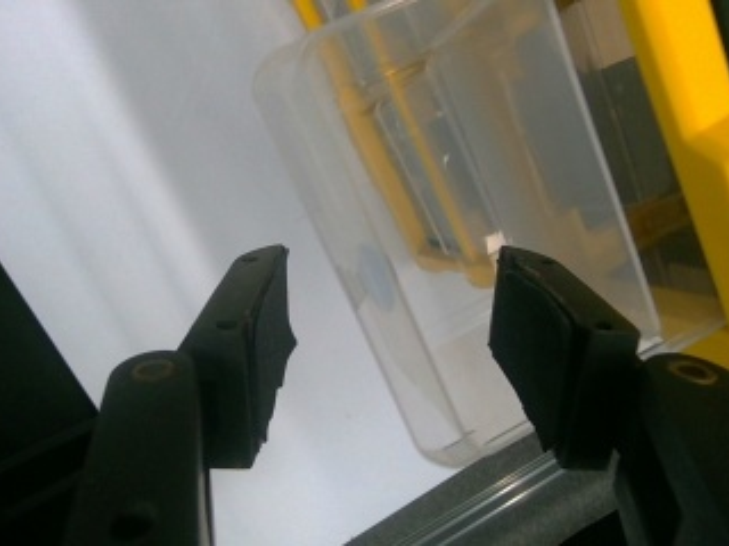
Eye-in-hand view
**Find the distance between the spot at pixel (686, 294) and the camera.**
That's 16.3 centimetres.

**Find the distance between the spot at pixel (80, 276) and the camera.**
Looks like 37.4 centimetres.

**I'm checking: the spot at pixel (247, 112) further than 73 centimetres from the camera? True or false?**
False.

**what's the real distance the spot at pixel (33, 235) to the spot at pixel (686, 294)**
Roughly 40.7 centimetres.

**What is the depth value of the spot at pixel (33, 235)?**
Estimated at 36.2 centimetres.

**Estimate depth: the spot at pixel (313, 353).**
Close to 42.7 centimetres.

